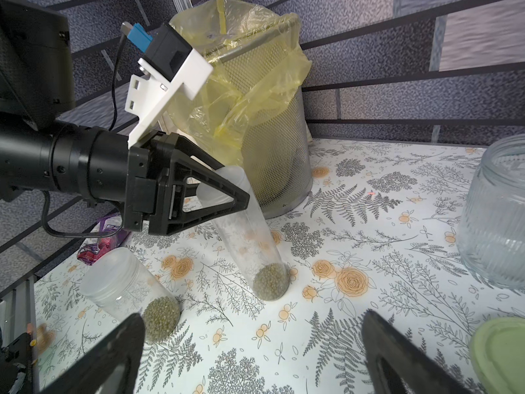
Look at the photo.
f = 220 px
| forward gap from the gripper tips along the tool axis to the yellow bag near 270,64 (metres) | 0.26 |
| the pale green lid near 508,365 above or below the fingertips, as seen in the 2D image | below |
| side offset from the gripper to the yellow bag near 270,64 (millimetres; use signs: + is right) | 23 |
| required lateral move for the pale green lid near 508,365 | right |
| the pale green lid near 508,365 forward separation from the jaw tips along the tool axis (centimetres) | 5 |
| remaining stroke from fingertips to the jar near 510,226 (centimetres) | 11 |
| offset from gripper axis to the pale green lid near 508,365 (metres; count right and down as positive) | [0.22, 0.12] |
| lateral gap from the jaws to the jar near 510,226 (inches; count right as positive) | 9 |
